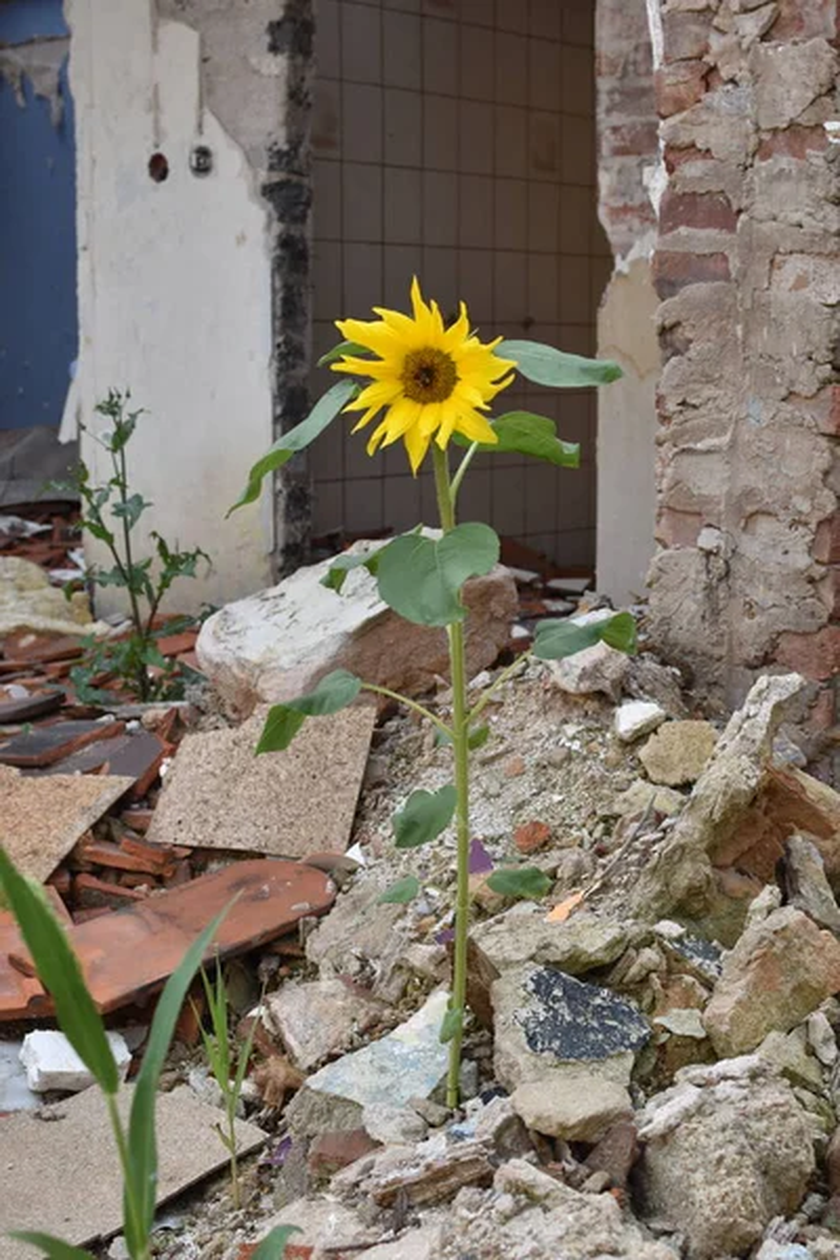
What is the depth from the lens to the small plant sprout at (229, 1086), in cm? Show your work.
Opposite edges: (226, 987), (232, 1198)
Real size across the line of sight ≈ 32.9 cm
Size in pixels = sqrt((232 - 226)^2 + (1198 - 987)^2) = 211 px
Focal length ≈ 1690 px
Depth = focal length * real size / size in pixels = 1690 * 32.9 / 211 = 263.5 cm
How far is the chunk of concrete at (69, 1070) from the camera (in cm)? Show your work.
Opposite edges: (20, 1060), (131, 1060)
Real size across the line of sight ≈ 20.4 cm
Size in pixels = 131 - 20 = 111 px
Depth = focal length * real size / size in pixels = 1690 * 20.4 / 111 = 310.6 cm
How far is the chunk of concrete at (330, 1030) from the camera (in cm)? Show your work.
Opposite edges: (289, 1057), (380, 1004)
Real size across the line of sight ≈ 19.4 cm
Size in pixels = sqrt((380 - 289)^2 + (1057 - 1004)^2) = 105 px
Depth = focal length * real size / size in pixels = 1690 * 19.4 / 105 = 312.2 cm
